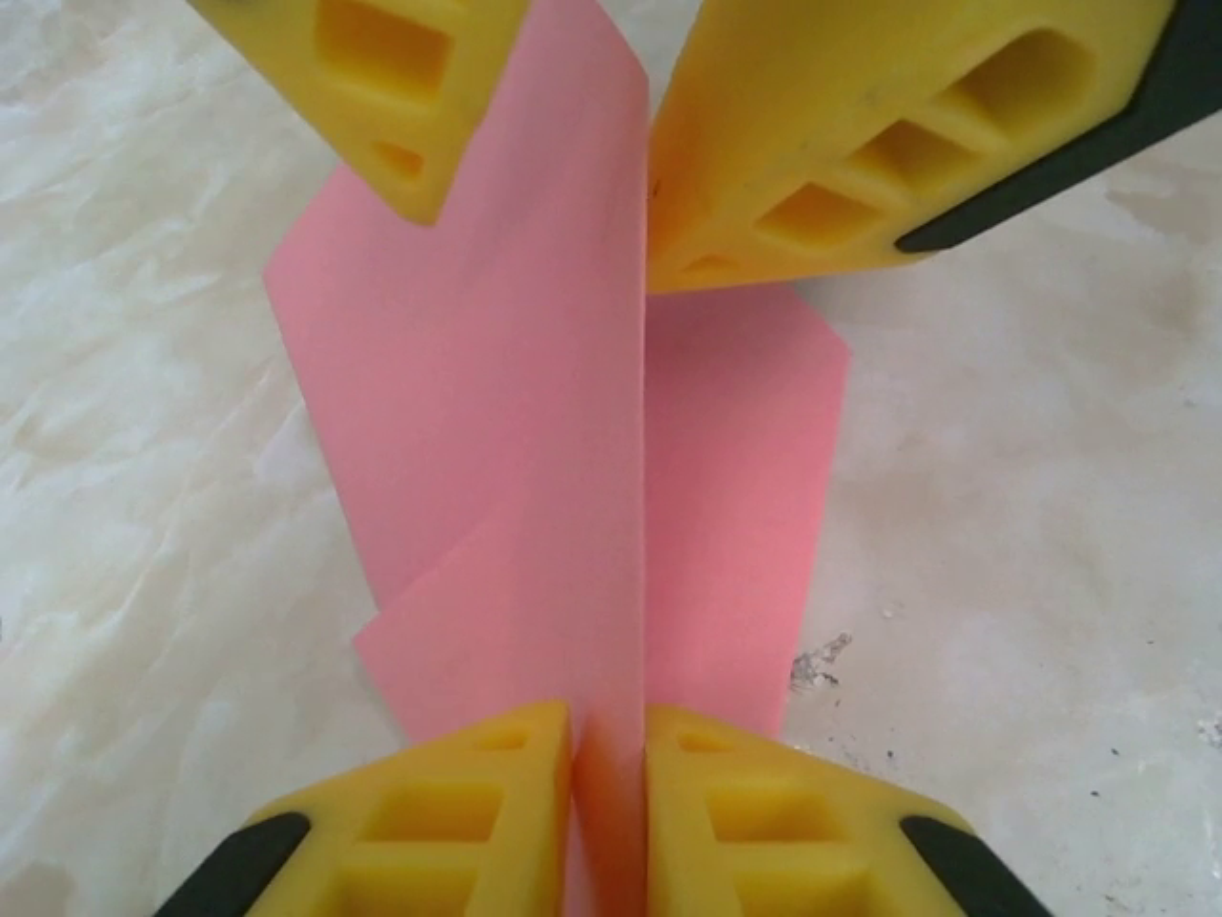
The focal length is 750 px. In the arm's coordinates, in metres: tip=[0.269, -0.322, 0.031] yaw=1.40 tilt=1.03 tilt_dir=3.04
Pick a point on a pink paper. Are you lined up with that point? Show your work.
Pink paper: at (745, 367)
Going straight down, the gripper lands at: (605, 739)
Offset right in the picture ≈ 0.025 m
Offset up in the picture ≈ 0.070 m
Picture right, in the arm's axes = (cos(yaw), sin(yaw)) = (cos(1.40), sin(1.40)) = (0.170, 0.985)
Picture up, in the arm's axes = (-sin(yaw), cos(yaw)) = (-0.985, 0.170)
Move = offset right · picture right + offset up · picture up = 0.025 · (0.170, 0.985) + 0.070 · (-0.985, 0.170) = (-0.065, 0.037) m
Target = tip + move = (0.269, -0.322) + (-0.065, 0.037) = (0.204, -0.285) m
Distance to move = √((-0.065)² + 0.037²) = 0.075 m
Lined up (within 0.02 m)? 0.075 ≥ 0.02, so no
